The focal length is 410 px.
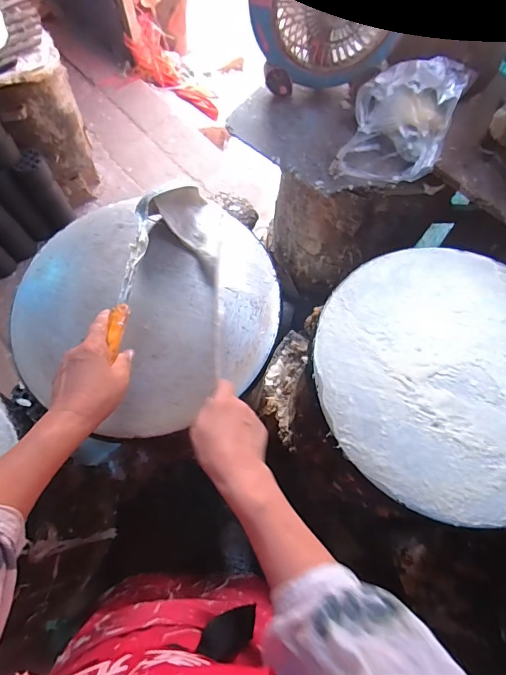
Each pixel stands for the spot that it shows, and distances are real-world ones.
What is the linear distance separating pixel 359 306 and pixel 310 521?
38.35 inches

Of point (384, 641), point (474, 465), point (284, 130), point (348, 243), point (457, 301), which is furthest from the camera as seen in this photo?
point (348, 243)

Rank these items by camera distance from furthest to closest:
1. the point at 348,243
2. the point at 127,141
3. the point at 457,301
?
the point at 127,141, the point at 348,243, the point at 457,301

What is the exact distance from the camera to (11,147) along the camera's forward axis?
1.302m

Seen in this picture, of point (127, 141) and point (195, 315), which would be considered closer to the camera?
point (195, 315)

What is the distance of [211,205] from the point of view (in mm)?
629

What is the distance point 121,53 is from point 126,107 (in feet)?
1.090

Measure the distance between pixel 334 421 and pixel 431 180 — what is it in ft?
1.432

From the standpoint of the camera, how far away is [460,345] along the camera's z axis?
539mm

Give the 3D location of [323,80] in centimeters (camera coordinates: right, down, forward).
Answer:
(12.1, -44.0, 69.8)

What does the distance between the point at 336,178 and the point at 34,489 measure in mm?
607

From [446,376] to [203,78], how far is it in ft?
7.611

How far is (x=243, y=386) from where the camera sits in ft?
1.765

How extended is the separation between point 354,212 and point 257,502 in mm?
535

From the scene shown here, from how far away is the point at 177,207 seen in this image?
0.618 m

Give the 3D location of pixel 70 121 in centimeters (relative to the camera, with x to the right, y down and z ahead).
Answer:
(-62.6, -73.8, 139.6)

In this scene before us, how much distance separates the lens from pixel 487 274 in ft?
1.955

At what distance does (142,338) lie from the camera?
558 mm

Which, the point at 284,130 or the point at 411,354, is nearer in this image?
the point at 411,354

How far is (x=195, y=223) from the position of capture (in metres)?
0.613

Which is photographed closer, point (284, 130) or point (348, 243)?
point (284, 130)

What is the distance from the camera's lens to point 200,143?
1884 millimetres

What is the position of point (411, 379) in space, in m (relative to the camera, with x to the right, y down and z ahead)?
(0.205, 0.054, 0.528)
